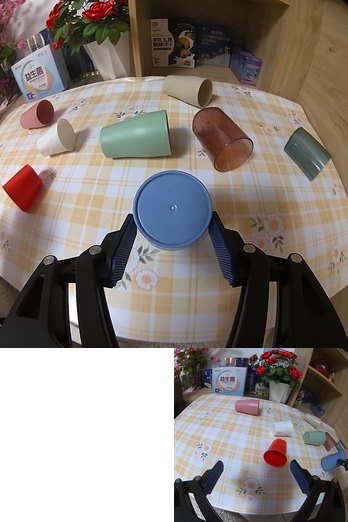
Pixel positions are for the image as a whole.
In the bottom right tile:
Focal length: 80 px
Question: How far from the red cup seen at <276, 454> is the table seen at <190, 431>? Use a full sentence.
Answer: Going straight from the table seen at <190, 431> to the red cup seen at <276, 454> covers 33.1 cm.

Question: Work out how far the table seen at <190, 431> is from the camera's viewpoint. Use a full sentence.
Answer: The camera depth at the table seen at <190, 431> is 23.3 cm.

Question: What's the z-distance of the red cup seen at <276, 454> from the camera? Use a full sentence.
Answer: The red cup seen at <276, 454> has a depth from the camera of 24.3 cm.

